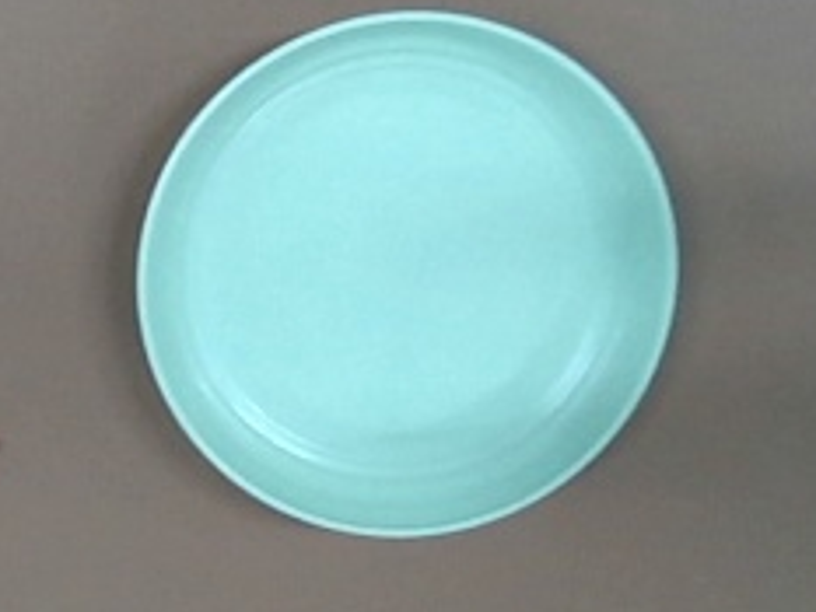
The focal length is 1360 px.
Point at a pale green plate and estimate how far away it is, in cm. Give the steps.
Location: (408, 271)
Endpoints: (138, 274), (681, 274)
Span in pixels = 681 − 138 = 543 px
True span ≈ 19.9 cm
Distance = focal length × true span ÷ span in pixels = 1360 × 19.9 ÷ 543 = 49.8 cm
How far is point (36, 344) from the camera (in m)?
0.53
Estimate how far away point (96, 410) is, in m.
0.53
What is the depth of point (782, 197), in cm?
51.8
